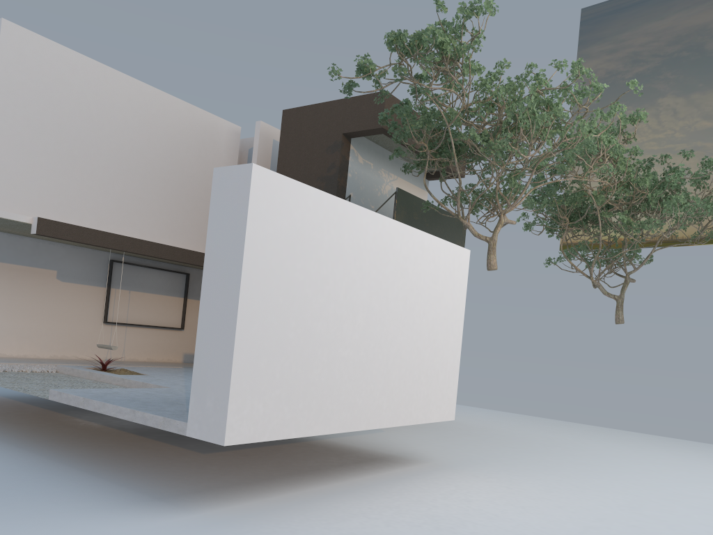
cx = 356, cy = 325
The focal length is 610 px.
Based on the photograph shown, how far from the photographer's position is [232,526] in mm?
5020

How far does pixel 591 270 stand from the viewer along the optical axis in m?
15.3

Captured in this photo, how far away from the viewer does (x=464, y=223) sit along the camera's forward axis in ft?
34.5

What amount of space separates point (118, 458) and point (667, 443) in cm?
1160

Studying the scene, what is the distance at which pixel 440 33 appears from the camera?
7.88m

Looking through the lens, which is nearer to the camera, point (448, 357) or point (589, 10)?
point (448, 357)

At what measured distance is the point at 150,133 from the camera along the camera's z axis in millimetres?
12991

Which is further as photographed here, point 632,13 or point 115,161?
point 632,13

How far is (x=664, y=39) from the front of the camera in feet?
66.3

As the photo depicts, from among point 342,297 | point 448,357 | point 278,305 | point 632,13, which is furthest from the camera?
point 632,13

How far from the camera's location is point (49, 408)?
10091 millimetres

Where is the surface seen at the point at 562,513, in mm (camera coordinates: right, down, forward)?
(2171, 1984, 6485)

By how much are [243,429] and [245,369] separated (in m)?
0.51

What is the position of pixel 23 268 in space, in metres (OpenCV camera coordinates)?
(-5.99, -1.03, 11.06)

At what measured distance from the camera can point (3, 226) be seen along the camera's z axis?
989cm

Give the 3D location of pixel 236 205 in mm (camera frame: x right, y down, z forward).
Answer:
(-1015, -1012, 5197)

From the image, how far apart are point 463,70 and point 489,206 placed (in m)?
3.36

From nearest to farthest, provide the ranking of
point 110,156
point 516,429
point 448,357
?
point 448,357 < point 110,156 < point 516,429

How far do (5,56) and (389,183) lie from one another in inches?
306

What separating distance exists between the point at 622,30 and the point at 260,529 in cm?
2247

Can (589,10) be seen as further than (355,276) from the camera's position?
Yes

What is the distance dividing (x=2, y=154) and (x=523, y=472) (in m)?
10.1

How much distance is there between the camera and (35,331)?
37.1 feet
